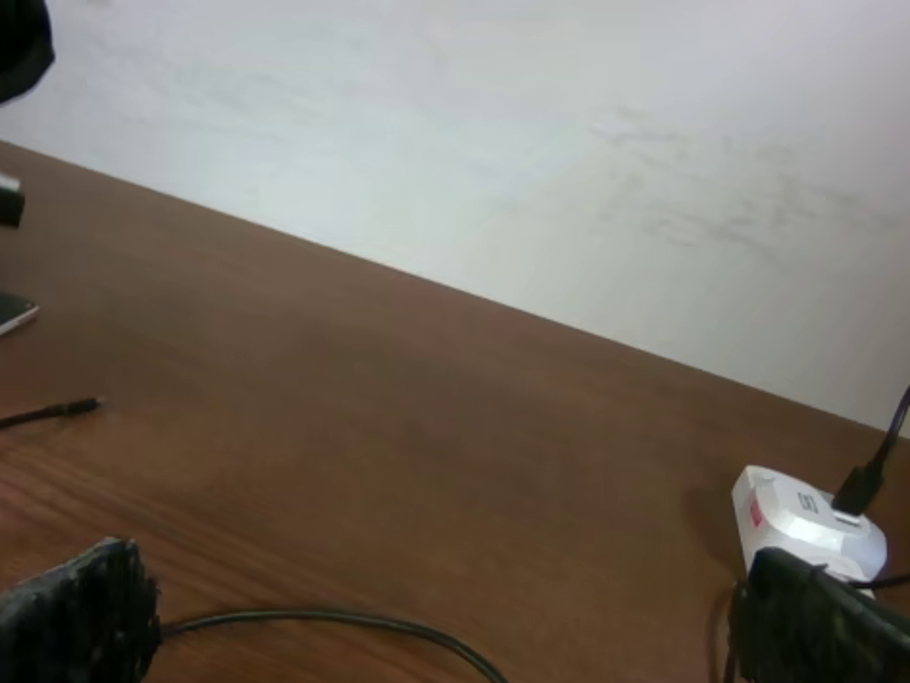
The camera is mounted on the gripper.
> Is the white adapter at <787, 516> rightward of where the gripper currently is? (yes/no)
Yes
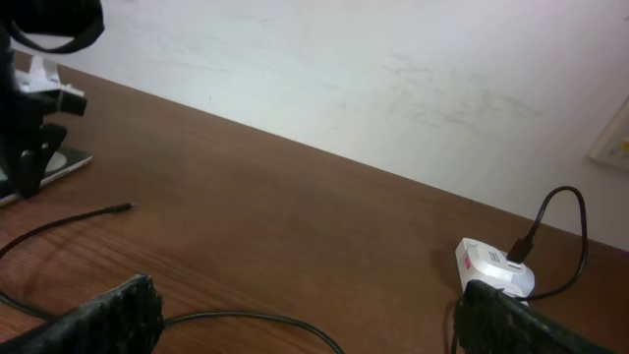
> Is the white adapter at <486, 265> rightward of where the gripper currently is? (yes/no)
Yes
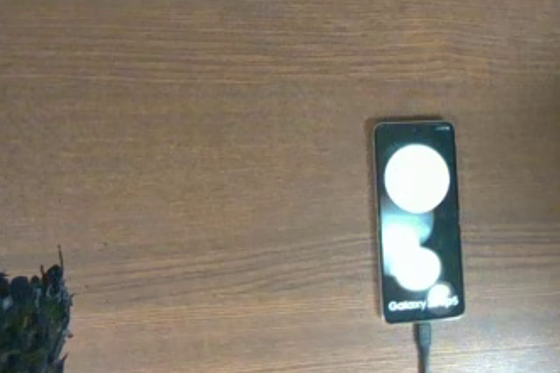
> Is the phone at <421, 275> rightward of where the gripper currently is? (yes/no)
Yes
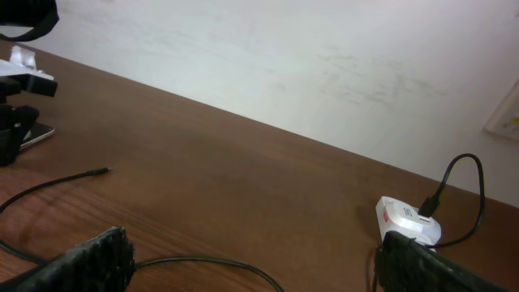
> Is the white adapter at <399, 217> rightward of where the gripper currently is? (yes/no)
Yes
